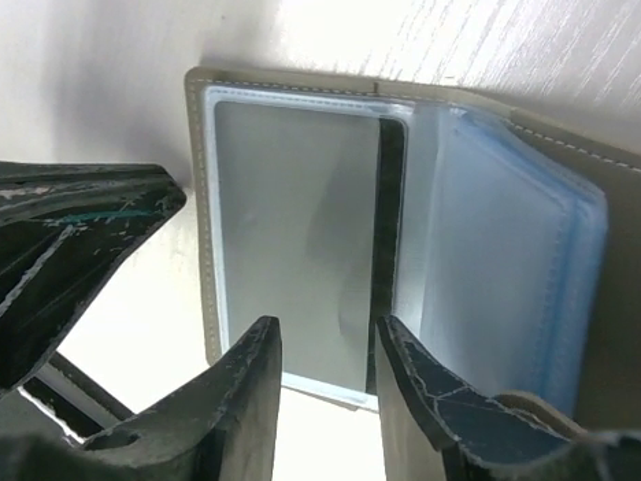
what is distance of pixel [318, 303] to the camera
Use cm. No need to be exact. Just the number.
17
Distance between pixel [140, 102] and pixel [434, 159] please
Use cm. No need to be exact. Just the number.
10
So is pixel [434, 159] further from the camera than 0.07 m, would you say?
yes
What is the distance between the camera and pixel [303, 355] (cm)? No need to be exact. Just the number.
18
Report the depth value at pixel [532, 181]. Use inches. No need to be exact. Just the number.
4
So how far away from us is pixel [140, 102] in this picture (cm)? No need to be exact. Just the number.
19
